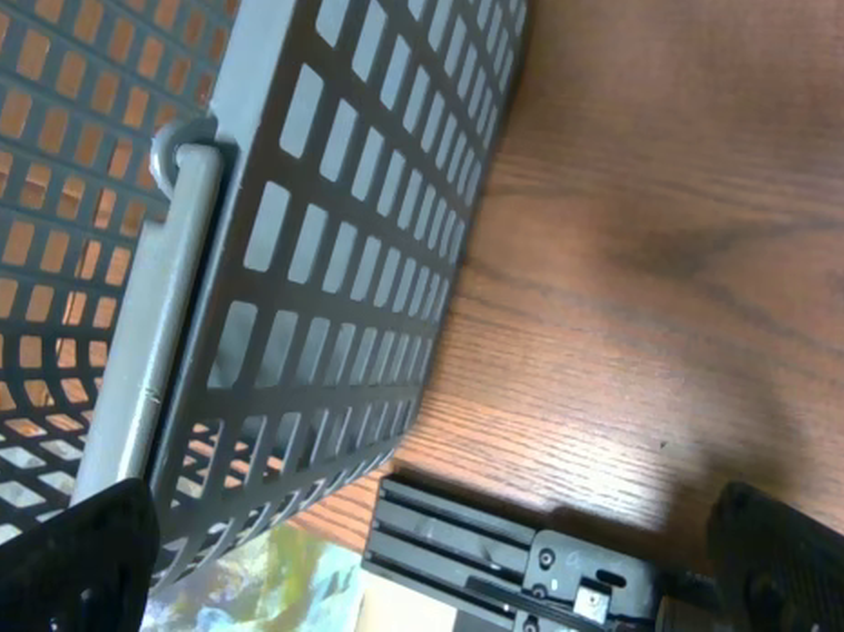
**What's the approach-axis offset to the grey basket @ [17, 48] from the fingertips?
A. 47.9 cm
B. 10.9 cm
C. 22.8 cm**
C

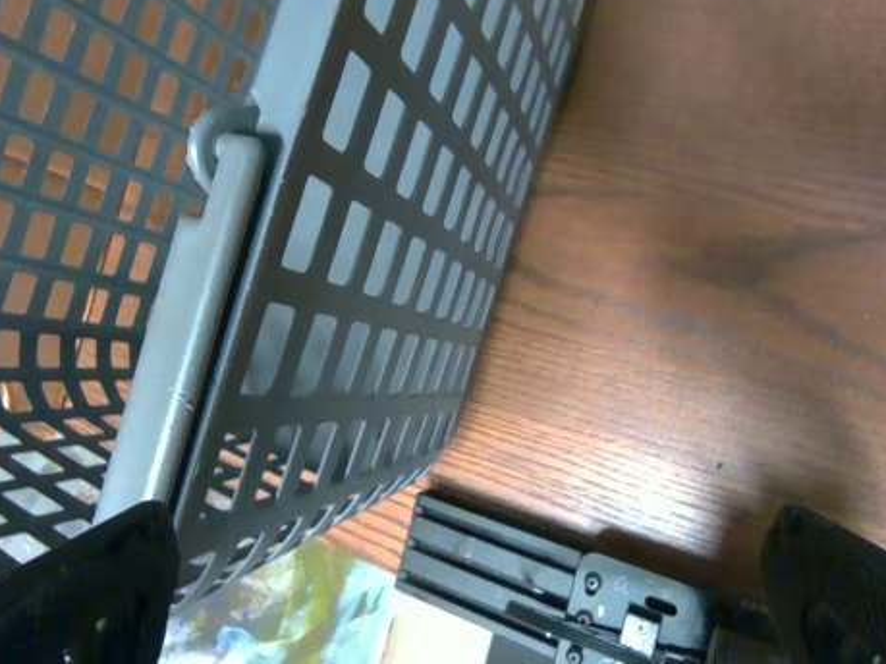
**What's the approach-axis offset to the grey basket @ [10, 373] from the fingertips?
A. 19.9 cm
B. 39.7 cm**
A

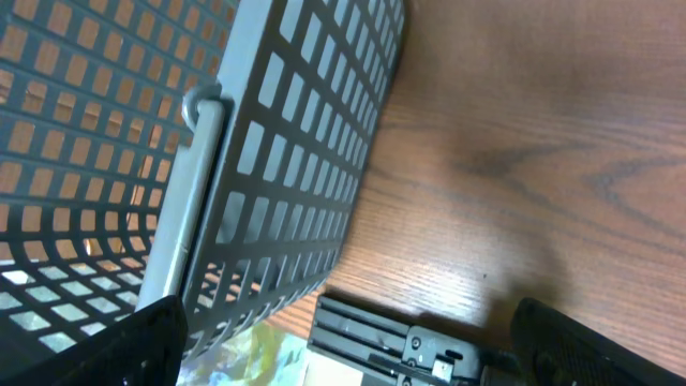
**What's the approach-axis offset to the grey basket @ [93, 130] from the fingertips?
A. 13.0 cm
B. 22.3 cm
C. 38.2 cm**
B

